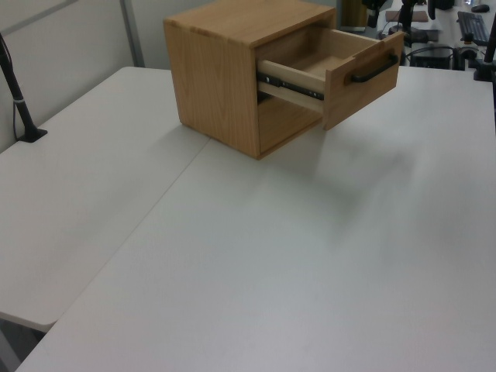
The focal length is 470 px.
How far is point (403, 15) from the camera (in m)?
1.049
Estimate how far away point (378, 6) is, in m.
0.981
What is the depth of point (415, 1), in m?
1.025
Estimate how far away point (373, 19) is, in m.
1.001
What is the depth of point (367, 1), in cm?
97.8
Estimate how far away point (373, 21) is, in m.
1.004
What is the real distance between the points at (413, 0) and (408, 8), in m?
0.018
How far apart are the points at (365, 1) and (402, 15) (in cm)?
12.2
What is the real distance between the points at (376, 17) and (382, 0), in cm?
3.5
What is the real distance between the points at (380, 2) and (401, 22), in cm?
10.6
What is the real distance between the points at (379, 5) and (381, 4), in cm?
0.6
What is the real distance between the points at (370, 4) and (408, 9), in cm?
11.9
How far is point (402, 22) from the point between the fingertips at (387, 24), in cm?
4.3
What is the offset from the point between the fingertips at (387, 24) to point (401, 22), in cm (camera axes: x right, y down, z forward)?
3.7, -1.2, 1.9
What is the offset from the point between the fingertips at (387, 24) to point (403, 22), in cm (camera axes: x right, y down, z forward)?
3.9, -1.0, 1.5
